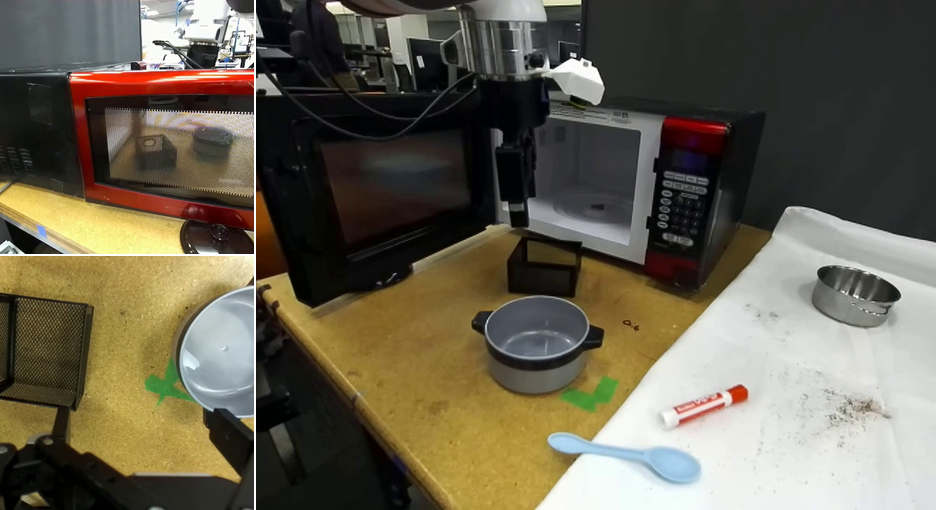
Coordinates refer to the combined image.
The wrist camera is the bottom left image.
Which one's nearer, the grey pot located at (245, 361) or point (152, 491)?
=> Point (152, 491)
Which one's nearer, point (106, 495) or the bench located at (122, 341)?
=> Point (106, 495)
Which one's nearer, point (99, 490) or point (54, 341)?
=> Point (99, 490)
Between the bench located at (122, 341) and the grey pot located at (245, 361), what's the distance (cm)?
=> 14.2 centimeters
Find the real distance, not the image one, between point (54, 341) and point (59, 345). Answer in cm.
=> 0.8 centimeters
